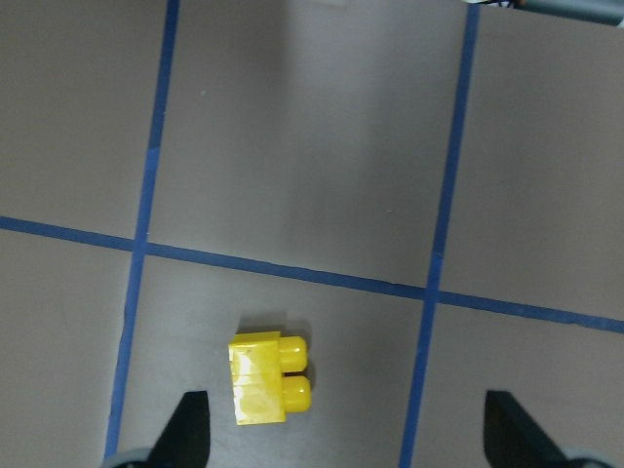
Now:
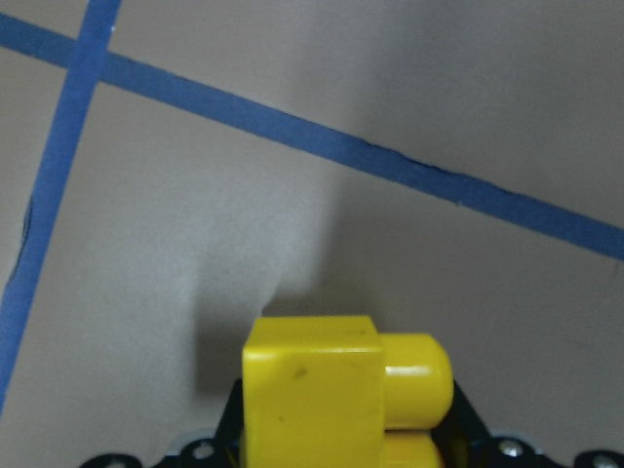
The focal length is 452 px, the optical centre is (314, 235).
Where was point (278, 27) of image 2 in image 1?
[214, 220]
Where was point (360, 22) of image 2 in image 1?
[247, 213]
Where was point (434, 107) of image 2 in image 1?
[283, 241]
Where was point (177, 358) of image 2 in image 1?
[195, 362]
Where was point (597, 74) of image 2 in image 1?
[346, 216]
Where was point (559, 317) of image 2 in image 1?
[352, 318]
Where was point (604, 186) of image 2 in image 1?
[359, 261]
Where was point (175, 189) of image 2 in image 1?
[183, 291]
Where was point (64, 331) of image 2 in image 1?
[146, 358]
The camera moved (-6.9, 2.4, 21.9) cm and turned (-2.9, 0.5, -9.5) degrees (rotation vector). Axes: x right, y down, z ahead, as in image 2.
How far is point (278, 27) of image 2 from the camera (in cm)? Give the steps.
Same point in image 1: (214, 220)
Lens distortion: small
Without the rotation = (214, 220) rotated by (2.9, -0.5, 9.5) degrees = (215, 180)
Shift in y = 180 − 27 = 153 px
Pixels from centre = 180 − 235 = -55 px
Depth = (focal length × move down − pixels from centre × move ahead) / shift = (452 × 2.4 − (-55) × 21.9) / 153 = (1084.8 − (-1204.5)) / 153 = 2289.3 / 153 = 15.0 cm
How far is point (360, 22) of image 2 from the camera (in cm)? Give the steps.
Same point in image 1: (247, 213)
Lens distortion: small
Without the rotation = (247, 213) rotated by (2.9, -0.5, 9.5) degrees = (249, 179)
Shift in y = 179 − 22 = 157 px
Pixels from centre = 179 − 235 = -56 px
Depth = (focal length × move down − pixels from centre × move ahead) / shift = (452 × 2.4 − (-56) × 21.9) / 157 = (1084.8 − (-1226.4)) / 157 = 2311.2 / 157 = 14.7 cm
